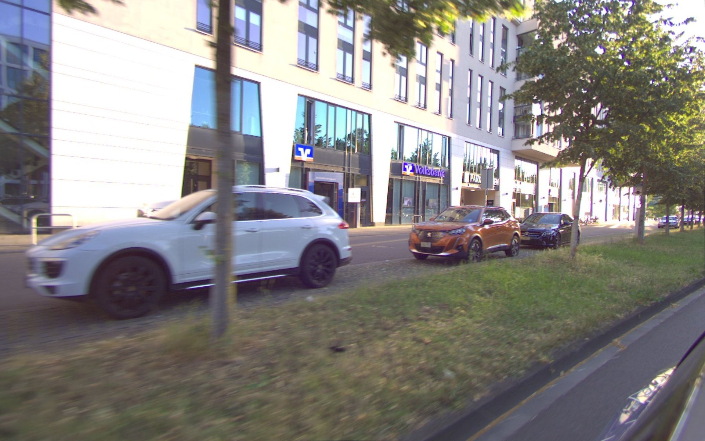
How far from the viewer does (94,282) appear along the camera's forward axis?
13.6ft

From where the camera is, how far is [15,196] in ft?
39.1

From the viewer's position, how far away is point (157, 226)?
466 centimetres

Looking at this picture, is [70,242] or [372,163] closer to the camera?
[70,242]

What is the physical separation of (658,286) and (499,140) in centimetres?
3072

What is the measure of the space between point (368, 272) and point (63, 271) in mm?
5217

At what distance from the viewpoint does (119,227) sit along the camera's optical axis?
174 inches

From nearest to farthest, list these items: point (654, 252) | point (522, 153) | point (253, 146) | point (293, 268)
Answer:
point (293, 268)
point (654, 252)
point (253, 146)
point (522, 153)

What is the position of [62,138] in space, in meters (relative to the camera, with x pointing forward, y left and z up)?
(12.55, 9.81, 2.57)

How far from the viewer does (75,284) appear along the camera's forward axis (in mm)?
4083

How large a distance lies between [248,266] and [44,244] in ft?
7.93

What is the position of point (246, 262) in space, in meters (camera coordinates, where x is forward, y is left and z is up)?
(5.42, 1.51, -0.66)

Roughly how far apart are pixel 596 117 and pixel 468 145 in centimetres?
2336

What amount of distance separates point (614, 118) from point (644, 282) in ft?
14.7

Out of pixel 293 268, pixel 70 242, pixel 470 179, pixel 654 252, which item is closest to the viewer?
pixel 70 242

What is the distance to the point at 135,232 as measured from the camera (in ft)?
14.7

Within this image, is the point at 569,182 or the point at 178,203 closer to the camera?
the point at 178,203

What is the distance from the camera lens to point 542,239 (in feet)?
45.3

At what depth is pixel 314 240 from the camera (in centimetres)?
622

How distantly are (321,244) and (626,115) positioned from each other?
853 centimetres

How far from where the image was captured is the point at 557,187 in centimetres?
4625

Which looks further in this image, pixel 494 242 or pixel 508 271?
pixel 494 242

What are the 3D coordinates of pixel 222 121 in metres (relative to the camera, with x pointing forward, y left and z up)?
(3.15, 1.08, 0.79)
